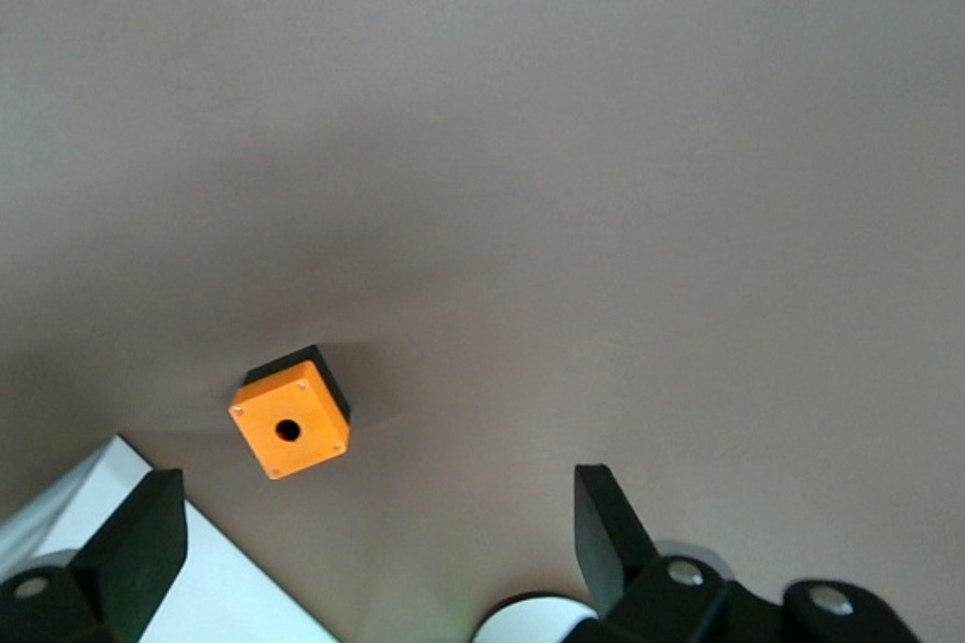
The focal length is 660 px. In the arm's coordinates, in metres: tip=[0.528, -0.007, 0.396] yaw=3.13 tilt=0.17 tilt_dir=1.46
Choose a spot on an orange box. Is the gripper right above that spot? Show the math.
Orange box: pixel (288, 408)
Where the gripper would land: (413, 172)
Error right in the image ≈ -0.104 m
Error up in the image ≈ -0.183 m
Image right, in the arm's axes = (cos(yaw), sin(yaw)) = (cos(3.13), sin(3.13)) = (-1.000, 0.012)
Image up, in the arm's axes = (-sin(yaw), cos(yaw)) = (-0.012, -1.000)
Move = error right * image right + error up * image up = -0.104 * (-1.000, 0.012) + (-0.183) * (-0.012, -1.000) = (0.106, 0.182) m
New position = tip + move = (0.528, -0.007) + (0.106, 0.182) = (0.634, 0.175) m
Length of the move = sqrt(0.106^2 + 0.182^2) = 0.211 m
Lined up (within 0.02 m)? 0.211 >= 0.02, so no
